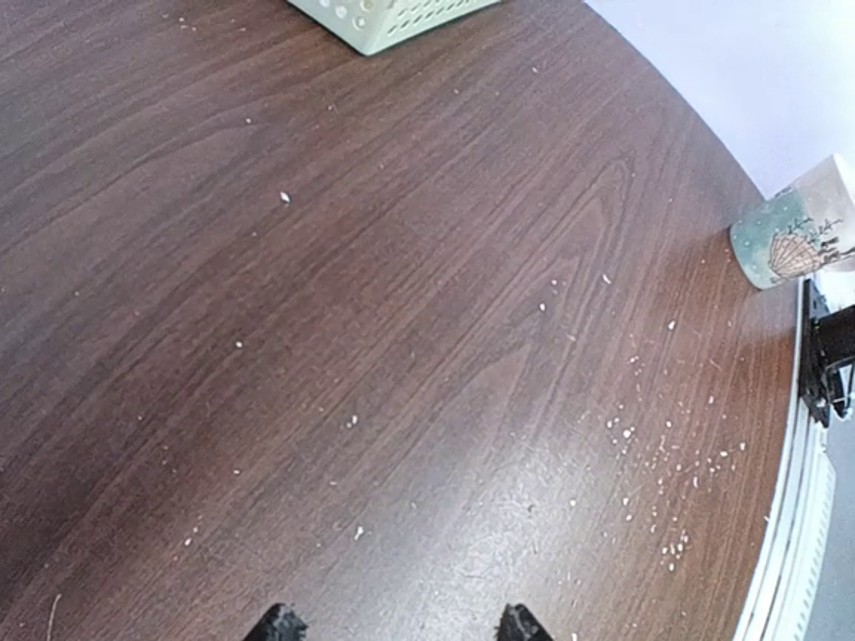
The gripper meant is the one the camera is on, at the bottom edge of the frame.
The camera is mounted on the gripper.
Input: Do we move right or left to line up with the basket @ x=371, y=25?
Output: left
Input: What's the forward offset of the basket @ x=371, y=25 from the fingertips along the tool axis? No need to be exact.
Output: around 26 cm
